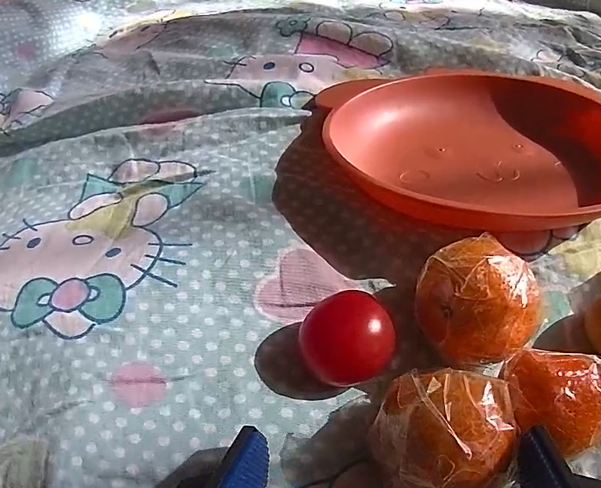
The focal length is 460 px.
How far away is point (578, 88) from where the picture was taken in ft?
0.743

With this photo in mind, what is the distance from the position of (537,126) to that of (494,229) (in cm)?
11.2

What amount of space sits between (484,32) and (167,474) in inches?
14.47

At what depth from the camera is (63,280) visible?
0.165 metres

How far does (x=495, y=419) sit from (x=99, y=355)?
12.3cm

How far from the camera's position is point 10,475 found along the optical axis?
120 mm

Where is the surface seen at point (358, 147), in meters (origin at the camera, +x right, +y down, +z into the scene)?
(0.025, -0.044, 0.209)

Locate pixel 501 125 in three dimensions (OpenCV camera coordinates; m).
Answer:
(0.107, -0.069, 0.235)

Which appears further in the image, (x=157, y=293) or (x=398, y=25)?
(x=398, y=25)

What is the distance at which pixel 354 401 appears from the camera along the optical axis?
0.134 metres

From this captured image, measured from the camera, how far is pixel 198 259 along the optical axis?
0.169m

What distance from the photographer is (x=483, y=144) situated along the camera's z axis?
0.224 metres

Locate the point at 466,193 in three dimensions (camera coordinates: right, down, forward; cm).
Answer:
(7.2, -2.4, 19.6)

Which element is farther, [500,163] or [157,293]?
[500,163]

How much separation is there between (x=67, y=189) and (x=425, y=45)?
22.4 cm

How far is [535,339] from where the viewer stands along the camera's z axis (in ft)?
0.476

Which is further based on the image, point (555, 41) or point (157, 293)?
point (555, 41)

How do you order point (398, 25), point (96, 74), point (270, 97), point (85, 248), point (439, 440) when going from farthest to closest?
point (398, 25) → point (96, 74) → point (270, 97) → point (85, 248) → point (439, 440)

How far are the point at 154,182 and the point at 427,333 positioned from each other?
144 millimetres

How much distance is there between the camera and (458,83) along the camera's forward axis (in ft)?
0.793

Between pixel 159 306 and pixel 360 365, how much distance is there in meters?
0.072

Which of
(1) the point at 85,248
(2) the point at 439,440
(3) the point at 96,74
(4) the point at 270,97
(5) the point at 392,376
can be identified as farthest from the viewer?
(3) the point at 96,74

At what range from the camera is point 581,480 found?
71mm
